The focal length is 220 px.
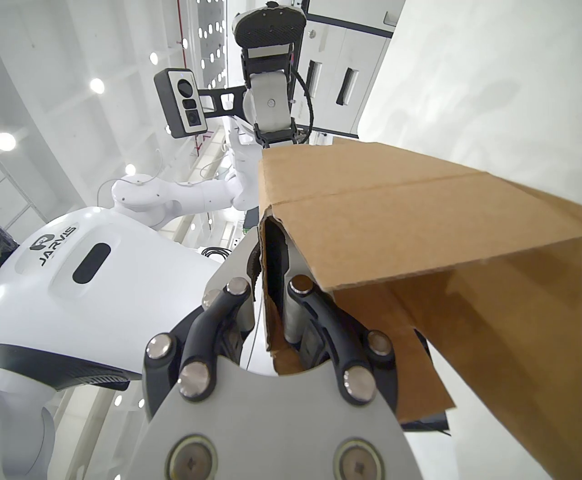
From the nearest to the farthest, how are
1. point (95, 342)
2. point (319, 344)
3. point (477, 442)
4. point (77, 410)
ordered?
point (319, 344) → point (477, 442) → point (95, 342) → point (77, 410)

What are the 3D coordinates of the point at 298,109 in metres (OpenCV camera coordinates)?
(0.055, -0.476, 0.831)

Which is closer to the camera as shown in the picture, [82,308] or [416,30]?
[82,308]

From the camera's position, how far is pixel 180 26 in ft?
14.821

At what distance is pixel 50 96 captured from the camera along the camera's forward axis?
8.816ft

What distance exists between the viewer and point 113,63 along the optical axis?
11.613 feet

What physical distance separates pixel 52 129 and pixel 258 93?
168.44 inches

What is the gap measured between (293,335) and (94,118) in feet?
16.297

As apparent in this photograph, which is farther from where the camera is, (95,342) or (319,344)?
(95,342)

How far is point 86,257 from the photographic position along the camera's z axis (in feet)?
1.004

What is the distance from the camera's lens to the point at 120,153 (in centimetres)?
406.9

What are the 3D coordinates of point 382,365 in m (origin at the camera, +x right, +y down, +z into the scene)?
(0.030, 0.041, 0.065)

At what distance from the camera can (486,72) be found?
210 mm

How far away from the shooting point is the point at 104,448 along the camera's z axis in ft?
9.811

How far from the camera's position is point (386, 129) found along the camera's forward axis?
44.4 cm

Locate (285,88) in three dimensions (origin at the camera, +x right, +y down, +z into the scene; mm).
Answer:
(2, -154, 228)

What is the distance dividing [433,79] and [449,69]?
0.034 m

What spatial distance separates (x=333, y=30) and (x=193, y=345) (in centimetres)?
90.1

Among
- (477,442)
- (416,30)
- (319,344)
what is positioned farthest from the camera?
(416,30)

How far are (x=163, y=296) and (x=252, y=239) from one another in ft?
0.930

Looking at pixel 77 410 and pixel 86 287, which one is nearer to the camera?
pixel 86 287

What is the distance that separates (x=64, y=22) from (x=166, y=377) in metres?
4.930

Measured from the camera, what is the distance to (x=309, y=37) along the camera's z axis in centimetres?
66.7
